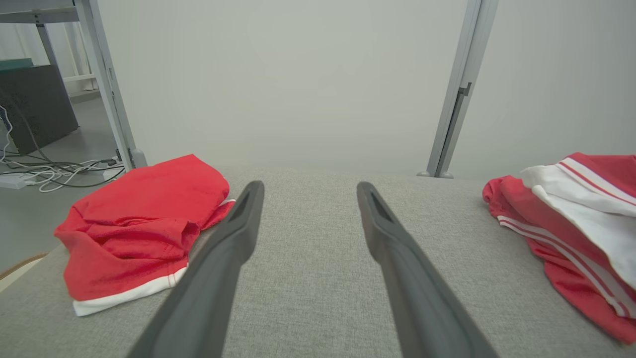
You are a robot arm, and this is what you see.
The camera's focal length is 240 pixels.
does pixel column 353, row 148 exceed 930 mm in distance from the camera no
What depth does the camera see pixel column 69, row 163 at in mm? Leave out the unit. 1200
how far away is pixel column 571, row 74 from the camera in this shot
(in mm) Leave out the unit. 569
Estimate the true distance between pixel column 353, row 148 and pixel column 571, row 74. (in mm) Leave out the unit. 568
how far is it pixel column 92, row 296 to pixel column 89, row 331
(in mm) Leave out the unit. 27
